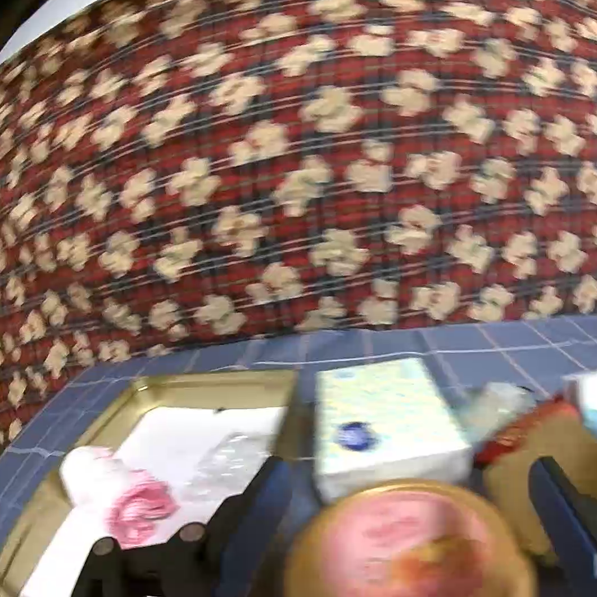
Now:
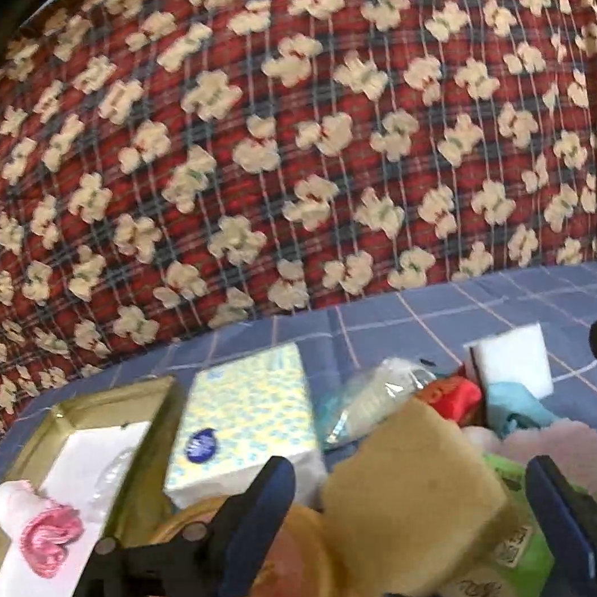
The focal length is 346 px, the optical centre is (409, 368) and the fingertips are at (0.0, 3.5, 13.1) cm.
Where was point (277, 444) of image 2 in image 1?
[437, 442]
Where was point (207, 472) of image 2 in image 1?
[363, 460]
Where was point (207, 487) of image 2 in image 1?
[359, 474]
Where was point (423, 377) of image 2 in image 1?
[527, 400]
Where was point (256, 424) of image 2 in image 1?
[410, 423]
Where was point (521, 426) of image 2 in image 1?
out of view
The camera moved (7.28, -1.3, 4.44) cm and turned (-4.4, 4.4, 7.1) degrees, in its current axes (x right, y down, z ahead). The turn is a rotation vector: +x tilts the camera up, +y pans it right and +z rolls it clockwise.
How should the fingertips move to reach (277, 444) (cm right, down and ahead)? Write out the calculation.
In image 1: (437, 442)
Lens distortion: small
Corrected for the turn = (437, 442) rotated by (4.4, -4.4, -7.1) degrees = (417, 412)
Disparity in x = 417 - 277 = 140 px
Pixels from centre = 417 - 409 = 8 px
Depth = (focal length * move right - pixels from centre * move ahead) / disparity = (346 * 7.28 - 8 * 4.44) / 140 = (2518.88 - 35.52) / 140 = 2483.36 / 140 = 17.7 cm
Right of the camera ≈ -7.2 cm
Down from the camera ≈ 4.2 cm
Offset = (right, down, depth) - fingertips = (-7.2, 4.2, 17.7) - (0.0, 3.5, 13.1) = (-7.2, 0.7, 4.6) cm
Between the fingers? no
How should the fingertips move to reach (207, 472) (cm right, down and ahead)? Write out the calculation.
In image 1: (363, 460)
Lens distortion: too large to triangulate
Estimated depth ≈ 15.3 cm
Right of the camera ≈ -10.6 cm
Down from the camera ≈ 5.4 cm
Offset = (right, down, depth) - fingertips = (-10.6, 5.4, 15.3) - (0.0, 3.5, 13.1) = (-10.6, 1.9, 2.2) cm
Between the fingers? no
